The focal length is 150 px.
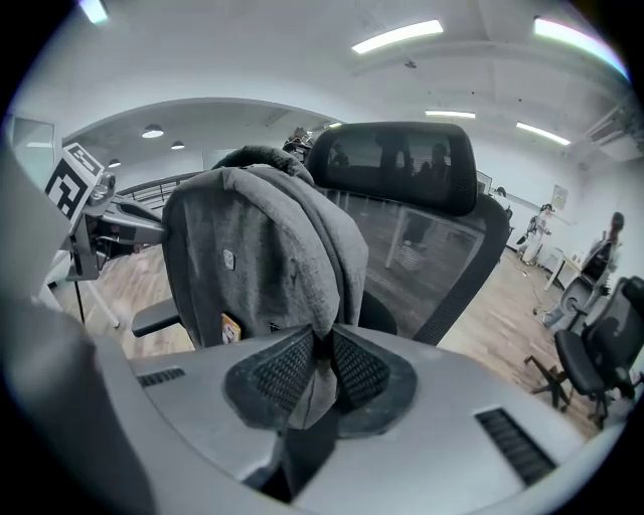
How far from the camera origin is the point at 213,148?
16.160 ft

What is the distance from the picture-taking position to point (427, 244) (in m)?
0.273

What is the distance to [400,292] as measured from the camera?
300 millimetres

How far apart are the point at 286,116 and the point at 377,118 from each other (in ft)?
13.027

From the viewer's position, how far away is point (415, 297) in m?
0.282

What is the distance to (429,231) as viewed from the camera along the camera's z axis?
26.8 cm

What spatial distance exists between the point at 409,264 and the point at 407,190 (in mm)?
151

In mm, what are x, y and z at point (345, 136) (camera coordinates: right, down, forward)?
(48, -266, 296)

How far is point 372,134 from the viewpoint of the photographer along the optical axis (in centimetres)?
27.1

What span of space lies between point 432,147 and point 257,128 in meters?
8.247

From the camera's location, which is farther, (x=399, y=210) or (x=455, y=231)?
(x=399, y=210)

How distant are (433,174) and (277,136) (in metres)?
8.389

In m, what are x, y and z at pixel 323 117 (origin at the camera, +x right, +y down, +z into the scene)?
(-0.021, -3.022, 2.720)

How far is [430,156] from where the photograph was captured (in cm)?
21.0

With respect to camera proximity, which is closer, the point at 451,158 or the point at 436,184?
the point at 451,158

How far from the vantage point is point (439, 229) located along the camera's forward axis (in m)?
0.255

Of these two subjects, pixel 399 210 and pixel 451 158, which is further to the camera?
pixel 399 210
